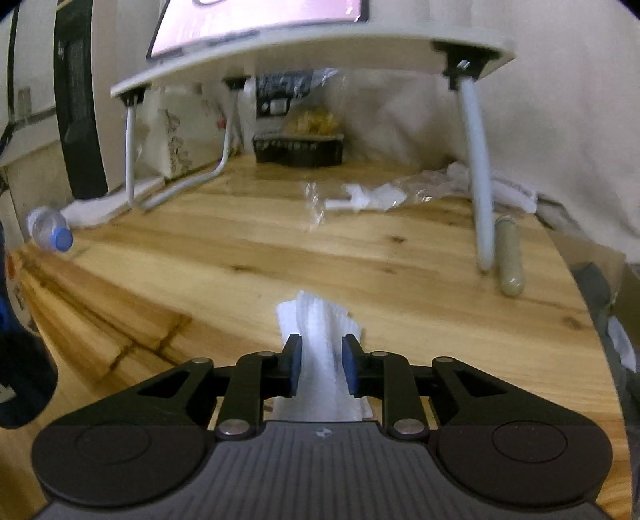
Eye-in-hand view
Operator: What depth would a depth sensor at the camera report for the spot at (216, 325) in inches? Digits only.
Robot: 8.1
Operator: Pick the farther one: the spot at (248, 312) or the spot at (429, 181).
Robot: spot at (429, 181)
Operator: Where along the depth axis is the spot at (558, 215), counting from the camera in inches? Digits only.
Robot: 16.9
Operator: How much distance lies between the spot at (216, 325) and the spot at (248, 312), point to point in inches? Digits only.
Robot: 1.1
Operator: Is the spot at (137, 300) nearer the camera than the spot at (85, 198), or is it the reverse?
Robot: spot at (137, 300)
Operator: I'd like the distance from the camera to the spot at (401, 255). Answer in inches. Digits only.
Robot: 11.3
